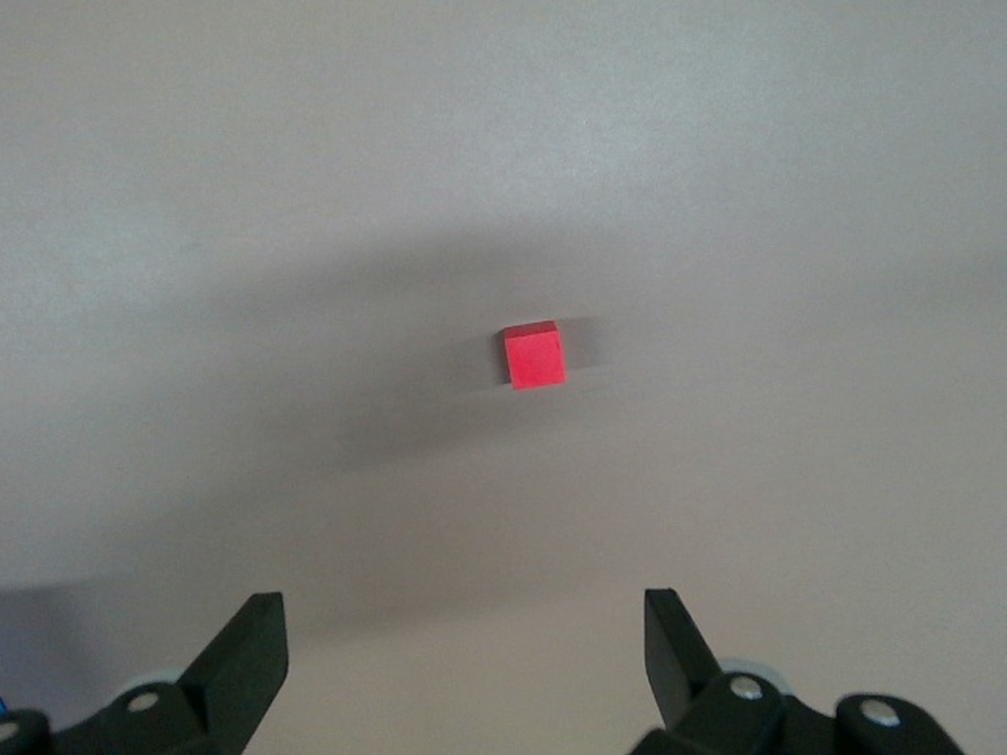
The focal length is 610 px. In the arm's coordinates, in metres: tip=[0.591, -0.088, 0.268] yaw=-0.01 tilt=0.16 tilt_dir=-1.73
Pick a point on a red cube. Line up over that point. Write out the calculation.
Red cube: at (532, 345)
Spot straight below the gripper: (496, 358)
Offset right in the image ~ 0.024 m
Offset up in the image ~ 0.016 m
Image right, in the arm's axes = (cos(yaw), sin(yaw)) = (cos(-0.01), sin(-0.01)) = (1.000, -0.010)
Image up, in the arm's axes = (-sin(yaw), cos(yaw)) = (0.010, 1.000)
Move = offset right * image right + offset up * image up = 0.024 * (1.000, -0.010) + 0.016 * (0.010, 1.000) = (0.024, 0.016) m
Goal = tip + move = (0.591, -0.088) + (0.024, 0.016) = (0.615, -0.072) m
Length of the move = sqrt(0.024**2 + 0.016**2) = 0.029 m
Lined up before the move (within 0.02 m)? 0.029 >= 0.02, so no
